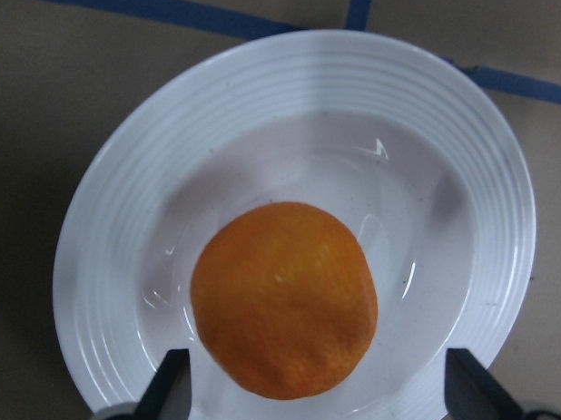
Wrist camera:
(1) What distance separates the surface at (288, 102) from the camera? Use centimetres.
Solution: 16.8
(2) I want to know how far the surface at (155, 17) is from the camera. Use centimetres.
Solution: 17.4
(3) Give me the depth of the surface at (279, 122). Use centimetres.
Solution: 17.1
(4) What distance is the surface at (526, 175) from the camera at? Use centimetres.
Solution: 20.0
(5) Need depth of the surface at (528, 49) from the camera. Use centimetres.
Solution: 22.2
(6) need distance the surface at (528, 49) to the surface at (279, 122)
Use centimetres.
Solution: 15.1
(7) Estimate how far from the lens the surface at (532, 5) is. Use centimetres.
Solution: 21.5
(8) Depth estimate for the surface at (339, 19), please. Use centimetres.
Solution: 19.4
